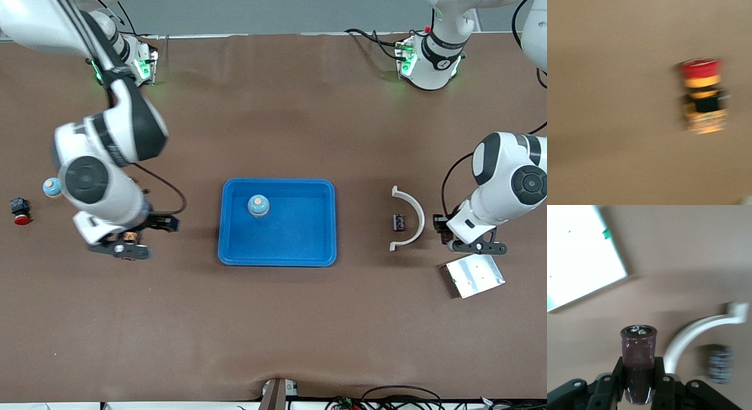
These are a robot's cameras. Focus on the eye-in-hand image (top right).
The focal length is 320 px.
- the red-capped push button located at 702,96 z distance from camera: 0.34 m
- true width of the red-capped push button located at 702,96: 0.05 m
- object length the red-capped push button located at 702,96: 0.08 m
